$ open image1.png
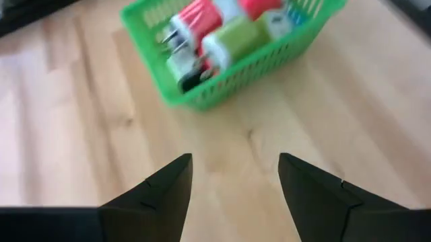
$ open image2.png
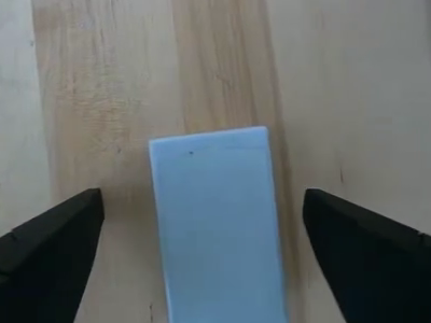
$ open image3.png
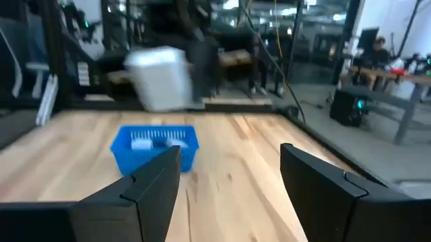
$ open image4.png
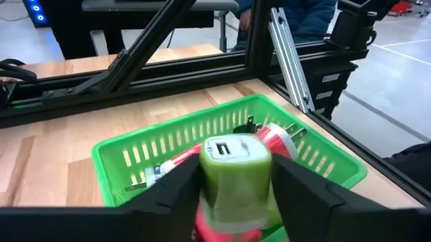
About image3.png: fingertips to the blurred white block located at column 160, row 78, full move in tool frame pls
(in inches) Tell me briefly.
Should be 2.1 inches to the left, 1.0 inches up and 3.2 inches forward.
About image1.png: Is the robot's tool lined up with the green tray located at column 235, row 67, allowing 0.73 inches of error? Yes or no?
no
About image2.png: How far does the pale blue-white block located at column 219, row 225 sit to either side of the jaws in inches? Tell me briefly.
Looks like 0.1 inches to the right.
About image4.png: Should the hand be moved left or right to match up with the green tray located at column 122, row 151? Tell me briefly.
Left, I think.
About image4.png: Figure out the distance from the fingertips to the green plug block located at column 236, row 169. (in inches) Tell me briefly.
I estimate 1.0 inches.
